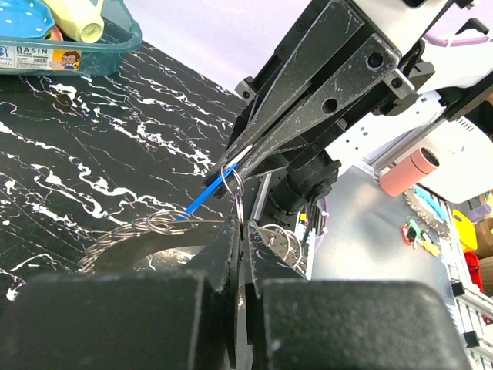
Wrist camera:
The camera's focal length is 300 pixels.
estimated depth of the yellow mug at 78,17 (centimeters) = 53.6
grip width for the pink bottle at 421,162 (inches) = 2.5
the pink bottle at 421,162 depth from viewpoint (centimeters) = 70.5
